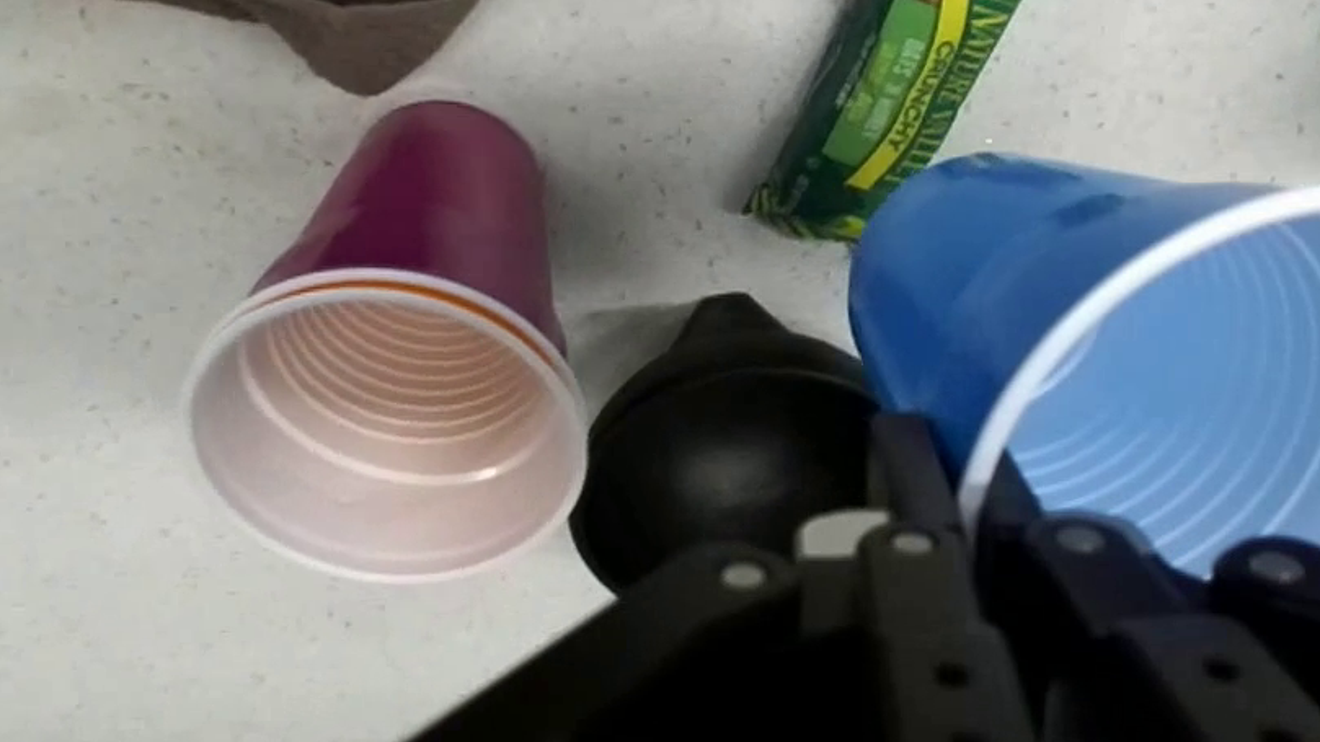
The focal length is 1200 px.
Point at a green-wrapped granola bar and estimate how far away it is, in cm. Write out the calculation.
Pixel: (899, 70)
Endpoints: (848, 9), (982, 73)
Span in pixels = √((982 - 848)² + (73 - 9)²) = 148 px
Physical span ≈ 4.2 cm
Depth = focal length × physical span / span in pixels = 1200 × 4.2 / 148 = 34.1 cm
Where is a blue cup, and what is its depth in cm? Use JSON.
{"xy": [1022, 266], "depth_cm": 16.0}
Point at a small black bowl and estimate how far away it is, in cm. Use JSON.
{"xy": [731, 444], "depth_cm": 41.6}
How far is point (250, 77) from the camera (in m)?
0.357
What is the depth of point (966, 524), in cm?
14.5
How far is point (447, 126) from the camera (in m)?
0.345
